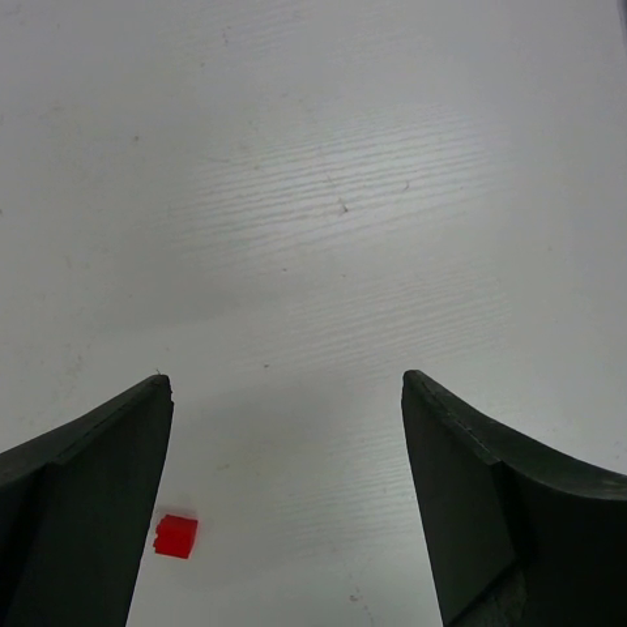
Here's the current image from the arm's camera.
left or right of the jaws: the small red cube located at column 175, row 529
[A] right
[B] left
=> [B]
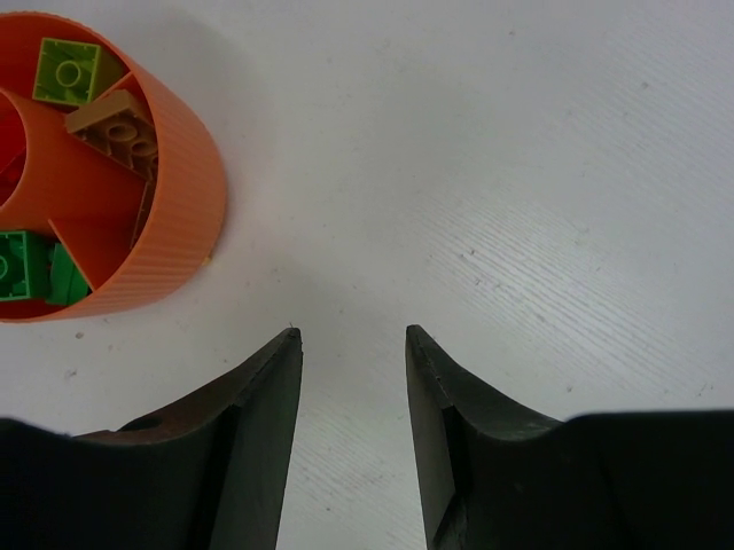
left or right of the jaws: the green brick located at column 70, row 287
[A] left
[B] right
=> [A]
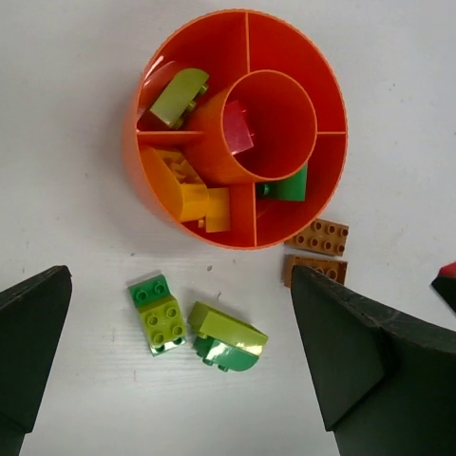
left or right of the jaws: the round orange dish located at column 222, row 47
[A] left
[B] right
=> [B]
